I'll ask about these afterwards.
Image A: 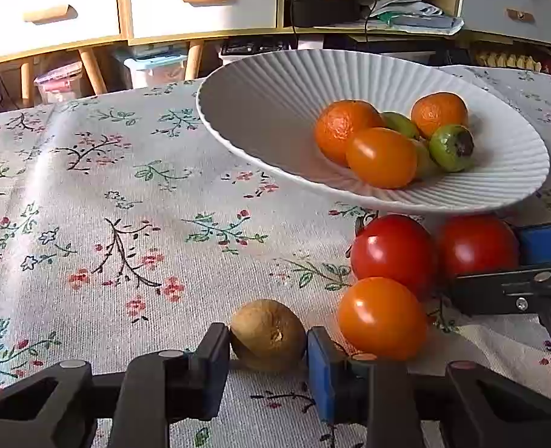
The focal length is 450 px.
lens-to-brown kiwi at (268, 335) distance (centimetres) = 14
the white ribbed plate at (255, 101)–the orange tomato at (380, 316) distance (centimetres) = 17
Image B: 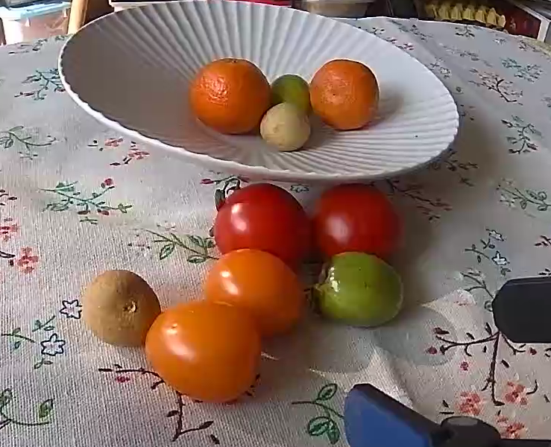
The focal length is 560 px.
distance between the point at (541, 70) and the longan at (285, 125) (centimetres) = 33
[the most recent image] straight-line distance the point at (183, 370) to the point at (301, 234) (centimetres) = 7
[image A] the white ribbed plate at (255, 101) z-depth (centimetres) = 27
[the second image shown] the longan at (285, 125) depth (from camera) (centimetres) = 26
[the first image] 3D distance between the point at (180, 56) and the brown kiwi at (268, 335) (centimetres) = 107
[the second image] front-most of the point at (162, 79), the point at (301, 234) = point at (301, 234)
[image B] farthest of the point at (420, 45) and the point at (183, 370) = point at (420, 45)
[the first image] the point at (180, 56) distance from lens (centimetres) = 108
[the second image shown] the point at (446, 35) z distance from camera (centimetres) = 48
